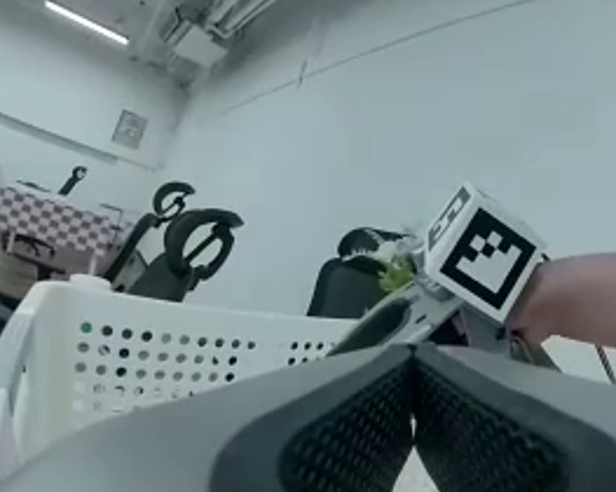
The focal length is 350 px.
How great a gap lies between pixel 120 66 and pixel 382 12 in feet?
17.201

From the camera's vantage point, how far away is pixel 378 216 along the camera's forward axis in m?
1.536

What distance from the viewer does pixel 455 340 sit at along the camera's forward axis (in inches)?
9.64

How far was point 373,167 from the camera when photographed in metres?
1.610

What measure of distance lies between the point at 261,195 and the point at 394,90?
1305 millimetres

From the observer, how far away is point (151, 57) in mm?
5382

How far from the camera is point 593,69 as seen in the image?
2.556ft

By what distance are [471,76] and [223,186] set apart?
254.1 centimetres

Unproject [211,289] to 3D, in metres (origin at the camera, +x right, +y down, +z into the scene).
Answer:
(-0.791, 0.363, 3.049)

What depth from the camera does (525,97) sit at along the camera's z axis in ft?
3.240

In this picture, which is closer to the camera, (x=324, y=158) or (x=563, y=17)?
(x=563, y=17)

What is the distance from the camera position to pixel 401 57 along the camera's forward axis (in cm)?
157.0

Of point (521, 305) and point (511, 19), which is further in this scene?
point (511, 19)

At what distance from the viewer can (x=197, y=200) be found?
3.885m

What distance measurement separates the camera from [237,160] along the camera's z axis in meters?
3.115

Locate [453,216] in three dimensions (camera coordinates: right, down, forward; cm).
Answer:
(10.3, -1.9, 23.8)

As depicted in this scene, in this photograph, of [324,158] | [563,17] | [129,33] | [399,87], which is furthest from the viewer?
[129,33]

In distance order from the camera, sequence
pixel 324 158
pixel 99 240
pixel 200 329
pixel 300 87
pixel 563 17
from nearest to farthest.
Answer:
1. pixel 200 329
2. pixel 563 17
3. pixel 324 158
4. pixel 300 87
5. pixel 99 240

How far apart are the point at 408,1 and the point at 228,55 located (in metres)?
3.522

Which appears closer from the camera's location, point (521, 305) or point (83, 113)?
point (521, 305)

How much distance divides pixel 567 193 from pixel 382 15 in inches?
61.86

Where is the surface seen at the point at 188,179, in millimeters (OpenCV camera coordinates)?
(-1502, -786, 4445)

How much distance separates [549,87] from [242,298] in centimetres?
223.5
